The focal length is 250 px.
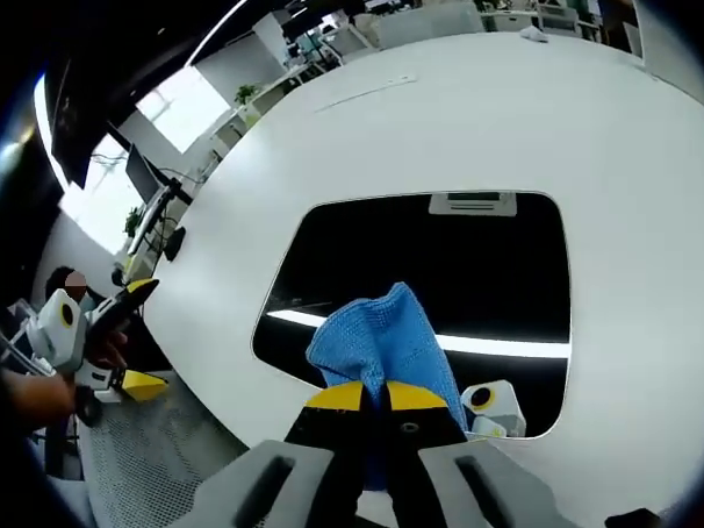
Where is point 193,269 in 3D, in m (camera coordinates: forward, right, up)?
(0.363, -0.277, -0.006)

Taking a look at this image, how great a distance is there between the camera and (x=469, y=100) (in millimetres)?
248

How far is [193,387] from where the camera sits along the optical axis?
0.713 ft

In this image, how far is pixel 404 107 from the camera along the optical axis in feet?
0.995

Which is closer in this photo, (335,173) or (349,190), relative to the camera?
(349,190)

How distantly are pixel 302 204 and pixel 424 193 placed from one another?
146 millimetres

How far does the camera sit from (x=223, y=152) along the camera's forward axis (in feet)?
12.209

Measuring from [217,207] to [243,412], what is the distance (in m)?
0.418

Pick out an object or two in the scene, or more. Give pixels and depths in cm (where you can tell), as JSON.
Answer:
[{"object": "blue cloth", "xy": [383, 340], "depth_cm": 11.5}, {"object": "mirror", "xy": [500, 270]}]

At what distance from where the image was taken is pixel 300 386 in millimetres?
160

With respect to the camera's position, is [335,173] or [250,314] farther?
[335,173]

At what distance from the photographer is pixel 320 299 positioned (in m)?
0.185

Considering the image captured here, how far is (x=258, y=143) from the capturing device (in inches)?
22.38

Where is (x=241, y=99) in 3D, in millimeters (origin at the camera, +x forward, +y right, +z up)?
(3227, -1944, 2866)

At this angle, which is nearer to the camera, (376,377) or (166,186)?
(376,377)

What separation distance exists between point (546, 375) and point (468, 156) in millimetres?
193

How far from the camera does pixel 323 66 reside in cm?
292.2

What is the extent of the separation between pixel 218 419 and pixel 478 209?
292 millimetres
